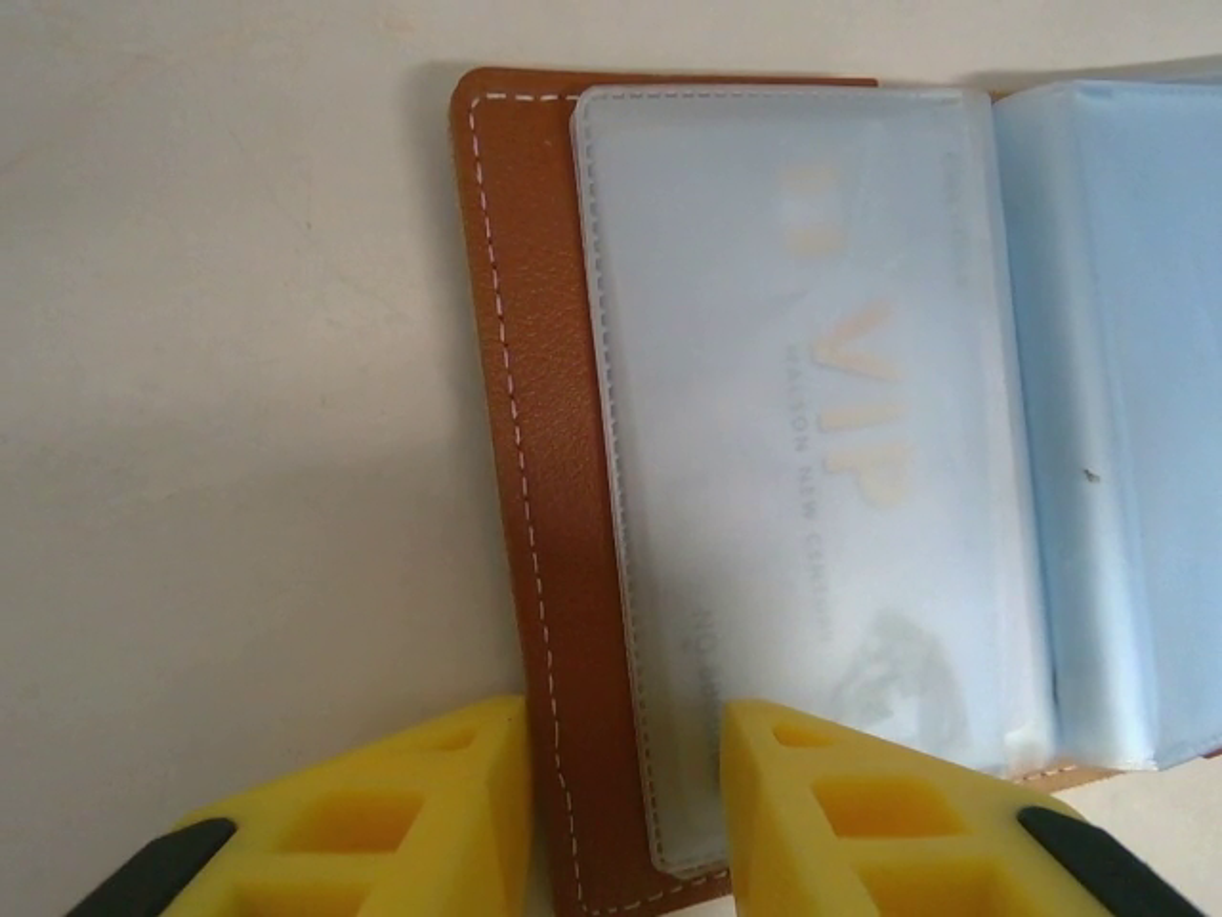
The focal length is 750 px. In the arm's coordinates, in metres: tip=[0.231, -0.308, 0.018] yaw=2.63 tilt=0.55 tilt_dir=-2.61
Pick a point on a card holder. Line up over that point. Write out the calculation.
Card holder: at (527, 381)
Spot straight below the gripper: (624, 736)
Error right in the picture ≈ -0.013 m
Error up in the picture ≈ 0.043 m
Picture right, in the arm's axes = (cos(yaw), sin(yaw)) = (cos(2.63), sin(2.63)) = (-0.872, 0.490)
Picture up, in the arm's axes = (-sin(yaw), cos(yaw)) = (-0.490, -0.872)
Move = error right × picture right + error up × picture up = -0.013 × (-0.872, 0.490) + 0.043 × (-0.490, -0.872) = (-0.010, -0.044) m
Goal = tip + move = (0.231, -0.308) + (-0.010, -0.044) = (0.221, -0.352) m
Distance to move = √((-0.010)² + (-0.044)²) = 0.045 m
Already lined up (within 0.02 m)? 0.045 ≥ 0.02, so no
